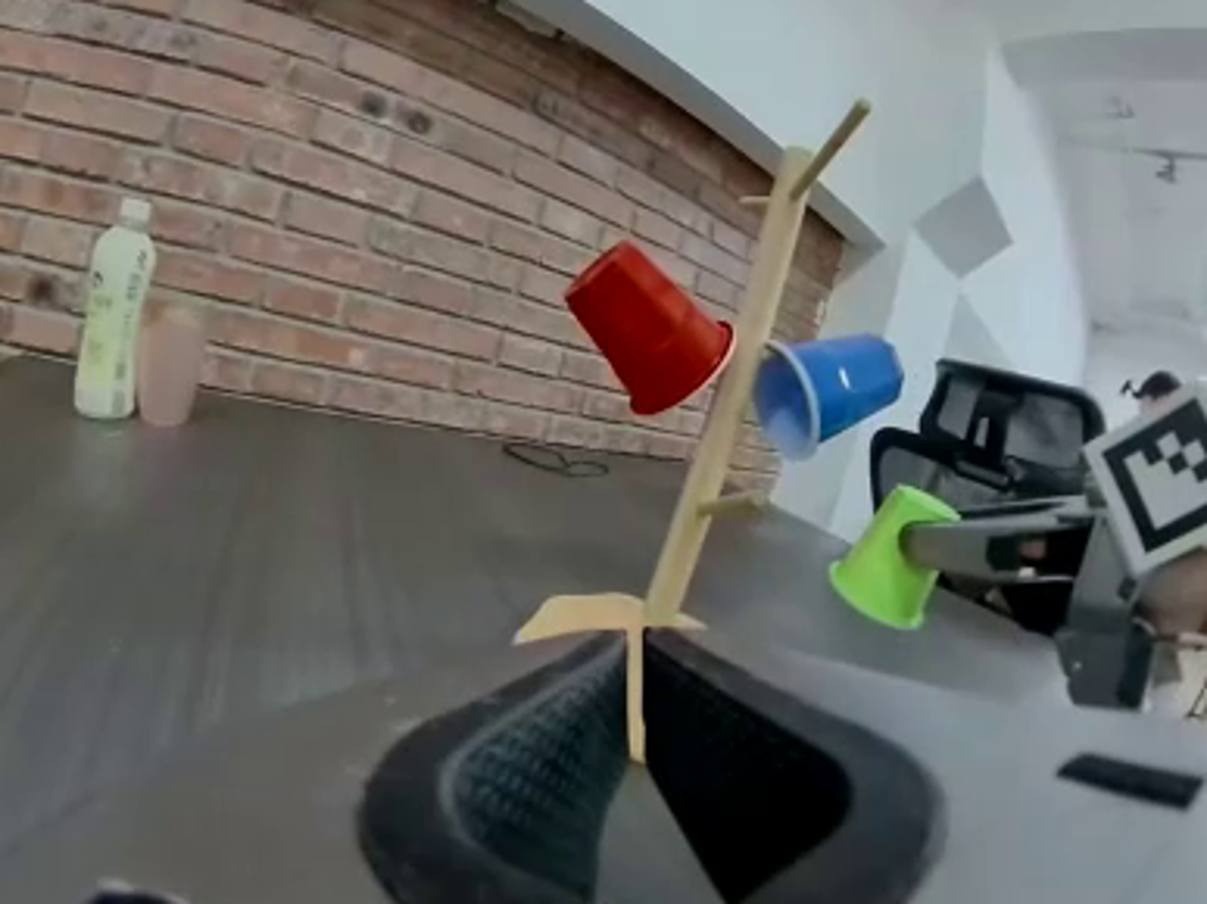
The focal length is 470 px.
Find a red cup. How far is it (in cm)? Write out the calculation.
Location: (665, 347)
Edge pixels: (586, 271), (703, 388)
Apparent size = √((703 − 586)² + (388 − 271)²) = 165 px
Physical size ≈ 8.3 cm
Depth = focal length × physical size / apparent size = 470 × 8.3 / 165 = 23.6 cm
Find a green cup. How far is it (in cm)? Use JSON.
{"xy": [881, 587], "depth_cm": 26.2}
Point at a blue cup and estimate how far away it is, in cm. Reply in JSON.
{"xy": [812, 391], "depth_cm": 23.6}
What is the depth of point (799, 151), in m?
0.244
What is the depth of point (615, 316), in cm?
22.9
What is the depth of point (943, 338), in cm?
127.2
